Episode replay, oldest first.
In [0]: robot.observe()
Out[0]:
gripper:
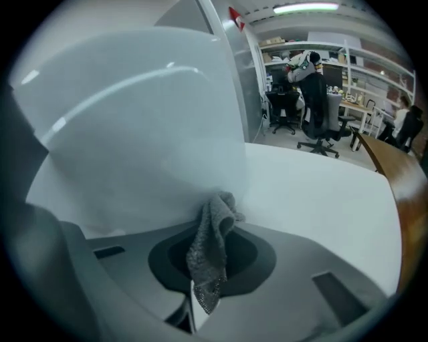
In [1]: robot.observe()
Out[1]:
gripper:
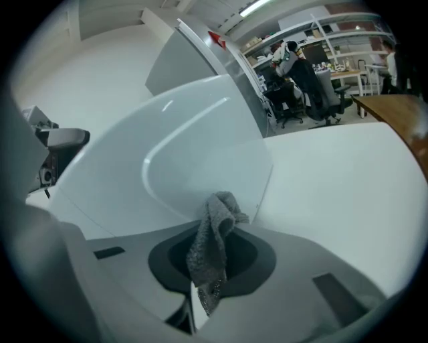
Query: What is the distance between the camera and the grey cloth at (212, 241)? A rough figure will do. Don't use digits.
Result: Three inches
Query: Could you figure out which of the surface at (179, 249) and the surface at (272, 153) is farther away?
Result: The surface at (272, 153)
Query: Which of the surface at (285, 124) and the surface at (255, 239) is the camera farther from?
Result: The surface at (285, 124)
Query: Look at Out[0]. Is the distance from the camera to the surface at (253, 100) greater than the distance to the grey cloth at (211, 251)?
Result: Yes
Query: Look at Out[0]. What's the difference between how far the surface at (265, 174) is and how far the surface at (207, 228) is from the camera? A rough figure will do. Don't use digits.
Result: Six inches
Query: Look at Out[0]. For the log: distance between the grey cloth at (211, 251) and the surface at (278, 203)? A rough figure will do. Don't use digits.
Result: Seven inches
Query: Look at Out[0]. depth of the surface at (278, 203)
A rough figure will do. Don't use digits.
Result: Seven inches
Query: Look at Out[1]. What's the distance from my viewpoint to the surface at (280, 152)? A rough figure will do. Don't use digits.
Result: Twelve inches
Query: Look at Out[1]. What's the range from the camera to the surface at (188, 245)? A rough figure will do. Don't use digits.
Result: Three inches
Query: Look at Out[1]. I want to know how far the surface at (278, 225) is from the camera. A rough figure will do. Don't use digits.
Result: Six inches
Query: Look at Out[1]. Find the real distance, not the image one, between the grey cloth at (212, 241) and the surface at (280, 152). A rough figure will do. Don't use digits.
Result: Thirteen inches
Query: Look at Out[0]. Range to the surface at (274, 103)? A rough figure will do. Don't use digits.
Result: Fifty-four inches
